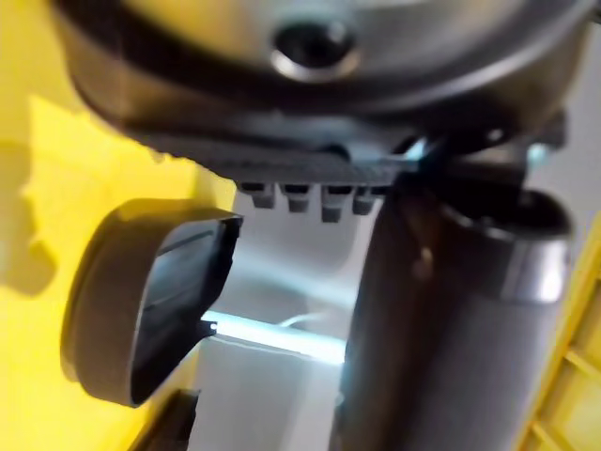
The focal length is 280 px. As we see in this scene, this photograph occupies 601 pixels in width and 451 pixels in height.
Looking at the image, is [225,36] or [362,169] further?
[362,169]

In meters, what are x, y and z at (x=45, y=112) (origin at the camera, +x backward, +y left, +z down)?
(-0.119, 0.115, -0.055)

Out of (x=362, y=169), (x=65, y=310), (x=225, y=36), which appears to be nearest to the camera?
(x=225, y=36)

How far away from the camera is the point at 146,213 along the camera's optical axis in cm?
21.8

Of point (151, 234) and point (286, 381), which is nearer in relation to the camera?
point (151, 234)

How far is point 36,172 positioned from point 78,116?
3.6 centimetres

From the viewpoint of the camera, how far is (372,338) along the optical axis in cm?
6.2

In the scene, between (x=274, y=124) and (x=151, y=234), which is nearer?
(x=274, y=124)

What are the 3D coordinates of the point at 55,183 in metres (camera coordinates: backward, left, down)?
(-0.134, 0.123, -0.027)

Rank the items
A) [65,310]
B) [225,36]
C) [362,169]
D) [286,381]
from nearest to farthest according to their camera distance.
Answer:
[225,36], [362,169], [65,310], [286,381]

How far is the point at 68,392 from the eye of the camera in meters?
0.173

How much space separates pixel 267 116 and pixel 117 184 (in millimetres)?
178

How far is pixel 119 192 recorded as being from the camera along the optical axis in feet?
0.605

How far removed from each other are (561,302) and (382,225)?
3.2 centimetres

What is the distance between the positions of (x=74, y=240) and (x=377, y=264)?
6.77 inches

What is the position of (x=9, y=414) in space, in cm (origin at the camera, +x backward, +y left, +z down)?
(-12.9, 14.6, 8.4)

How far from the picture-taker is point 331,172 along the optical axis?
0.219 ft

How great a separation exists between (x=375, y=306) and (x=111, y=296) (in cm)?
16.3

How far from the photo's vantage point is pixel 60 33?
4.4 cm

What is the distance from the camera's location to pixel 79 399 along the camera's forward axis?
0.608ft

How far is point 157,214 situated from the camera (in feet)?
0.733

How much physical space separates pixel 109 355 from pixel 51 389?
0.124ft

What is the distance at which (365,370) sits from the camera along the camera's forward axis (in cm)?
6.5
